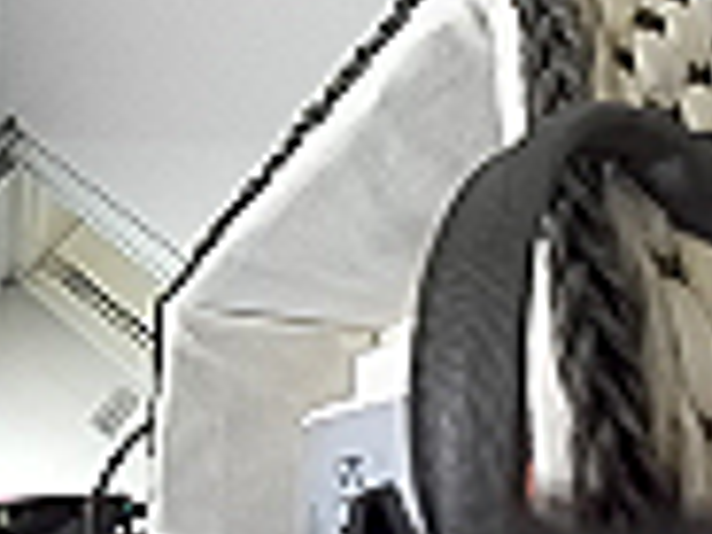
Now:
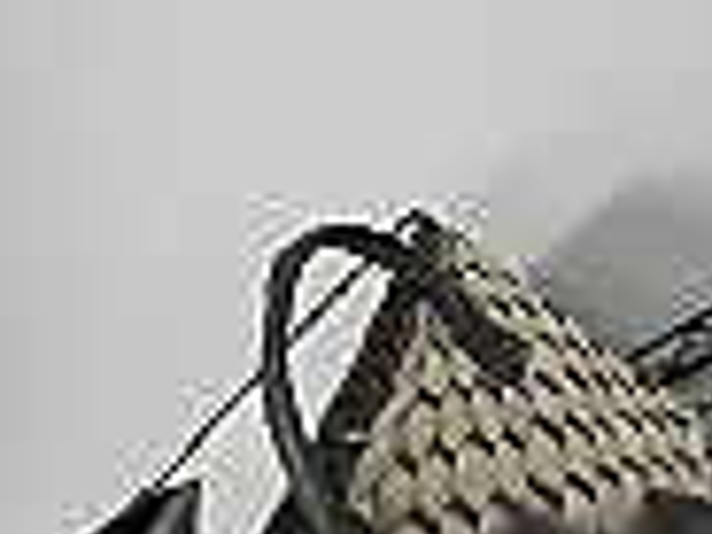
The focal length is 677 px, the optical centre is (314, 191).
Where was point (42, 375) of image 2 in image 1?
[242, 5]
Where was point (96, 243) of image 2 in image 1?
out of view
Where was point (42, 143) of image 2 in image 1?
out of view
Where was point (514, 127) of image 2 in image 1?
out of view
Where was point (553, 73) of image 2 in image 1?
out of view
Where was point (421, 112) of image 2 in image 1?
out of view
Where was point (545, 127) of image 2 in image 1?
out of view
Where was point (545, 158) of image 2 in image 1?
out of view
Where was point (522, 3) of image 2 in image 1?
out of view
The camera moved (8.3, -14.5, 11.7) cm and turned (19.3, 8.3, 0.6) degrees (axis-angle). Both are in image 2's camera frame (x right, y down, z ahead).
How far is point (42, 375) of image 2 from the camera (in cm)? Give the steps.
Same point in image 1: (242, 5)
Lens distortion: small
Without the rotation = (242, 5) rotated by (-19.3, -8.3, -0.6) degrees = (143, 238)
Parallax in y = 238 - 375 = -137 px
Pixels from centre = 238 - 191 = 47 px
Depth = (focal length * move down - pixels from centre * move ahead) / parallax = (677 * (-14.5) - 47 * 11.7) / (-137) = (-9816.5 - 549.9) / (-137) = -10366.4 / (-137) = 75.7 cm
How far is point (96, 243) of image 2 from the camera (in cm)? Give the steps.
Same point in image 1: out of view, so can't triangulate
Depth by eye ≈ 60.8 cm
